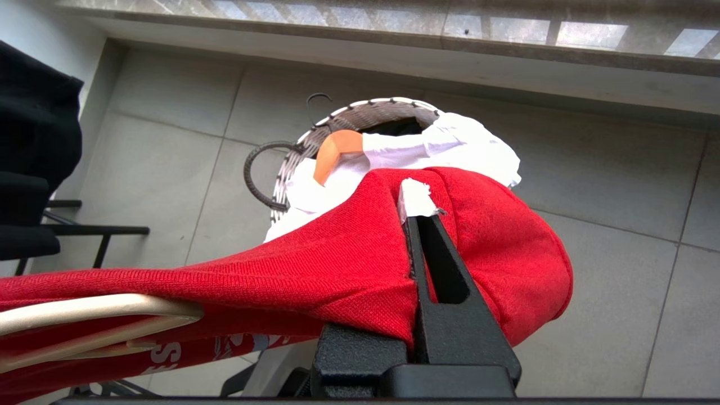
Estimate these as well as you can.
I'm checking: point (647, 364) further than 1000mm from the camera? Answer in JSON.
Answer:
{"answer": false}
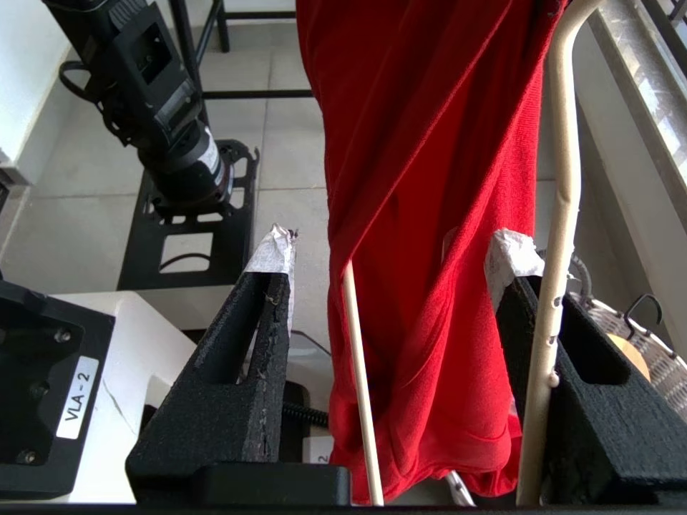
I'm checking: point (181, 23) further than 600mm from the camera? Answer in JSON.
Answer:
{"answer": true}
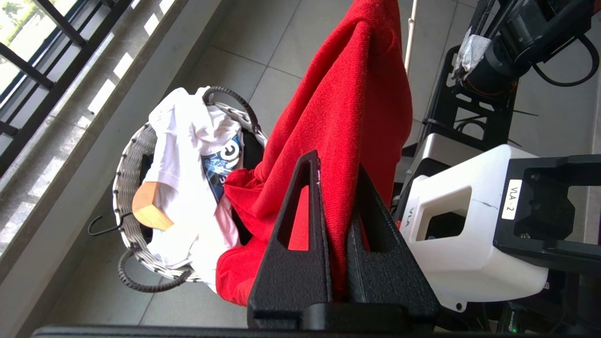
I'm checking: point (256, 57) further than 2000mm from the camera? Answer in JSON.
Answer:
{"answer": false}
